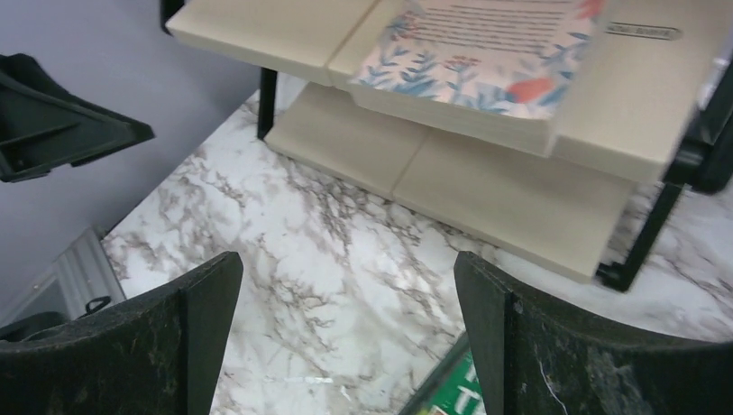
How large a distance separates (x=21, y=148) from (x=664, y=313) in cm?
54.2

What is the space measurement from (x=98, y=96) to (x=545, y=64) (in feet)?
2.06

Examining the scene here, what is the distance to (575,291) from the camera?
389 mm

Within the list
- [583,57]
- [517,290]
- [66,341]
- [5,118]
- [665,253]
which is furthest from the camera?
[665,253]

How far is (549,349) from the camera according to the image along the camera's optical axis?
0.08m

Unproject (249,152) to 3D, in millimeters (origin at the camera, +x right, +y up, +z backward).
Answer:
(-191, 89, -634)

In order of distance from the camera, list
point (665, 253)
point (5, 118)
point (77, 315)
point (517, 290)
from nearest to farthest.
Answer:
point (517, 290) → point (5, 118) → point (665, 253) → point (77, 315)

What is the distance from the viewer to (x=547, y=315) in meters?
0.08

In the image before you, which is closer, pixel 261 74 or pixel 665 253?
pixel 665 253

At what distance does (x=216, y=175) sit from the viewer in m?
0.64

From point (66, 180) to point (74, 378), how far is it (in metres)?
0.71

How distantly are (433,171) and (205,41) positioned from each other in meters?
0.28

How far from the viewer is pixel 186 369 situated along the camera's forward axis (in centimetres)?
10.0

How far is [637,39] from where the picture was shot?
227mm

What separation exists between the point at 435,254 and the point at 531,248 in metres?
0.11

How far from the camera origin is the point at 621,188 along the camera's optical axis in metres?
0.39

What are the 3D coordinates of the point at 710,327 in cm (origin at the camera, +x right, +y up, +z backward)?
(30.2, -10.6, -34.1)

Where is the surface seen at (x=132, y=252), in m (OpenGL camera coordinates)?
(-0.381, -0.072, -0.626)

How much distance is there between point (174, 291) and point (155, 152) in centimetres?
68.3

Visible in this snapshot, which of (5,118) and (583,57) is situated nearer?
(583,57)

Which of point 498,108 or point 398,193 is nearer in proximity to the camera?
point 498,108

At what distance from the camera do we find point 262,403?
17.54 inches

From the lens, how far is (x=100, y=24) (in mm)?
533
